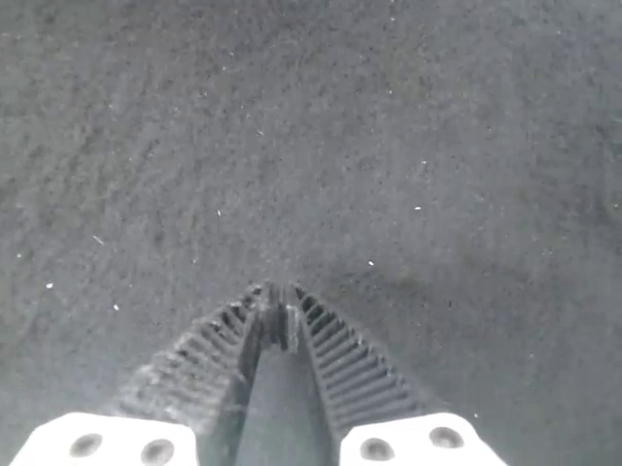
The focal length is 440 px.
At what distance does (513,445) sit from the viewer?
139 millimetres

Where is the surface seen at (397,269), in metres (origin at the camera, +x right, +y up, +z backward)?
(0.024, -0.012, -0.144)

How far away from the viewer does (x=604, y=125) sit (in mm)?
148

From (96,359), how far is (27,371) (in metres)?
0.02

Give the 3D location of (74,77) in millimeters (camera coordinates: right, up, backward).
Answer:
(-84, 53, -148)

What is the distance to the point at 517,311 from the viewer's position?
144mm

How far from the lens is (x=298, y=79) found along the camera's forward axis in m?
0.15

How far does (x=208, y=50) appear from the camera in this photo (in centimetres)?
14.9

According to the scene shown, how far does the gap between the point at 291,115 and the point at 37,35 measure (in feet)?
0.30

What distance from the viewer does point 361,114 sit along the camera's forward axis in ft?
0.48

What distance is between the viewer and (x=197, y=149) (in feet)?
0.48

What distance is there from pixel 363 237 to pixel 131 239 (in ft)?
0.25

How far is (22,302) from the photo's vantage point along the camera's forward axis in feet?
0.46

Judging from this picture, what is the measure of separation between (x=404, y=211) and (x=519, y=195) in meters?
0.04

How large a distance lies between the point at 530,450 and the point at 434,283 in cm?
6.0

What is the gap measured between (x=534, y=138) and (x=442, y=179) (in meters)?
0.03

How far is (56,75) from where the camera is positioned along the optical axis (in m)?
0.15

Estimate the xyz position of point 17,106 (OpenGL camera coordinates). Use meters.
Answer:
(-0.102, 0.043, -0.146)
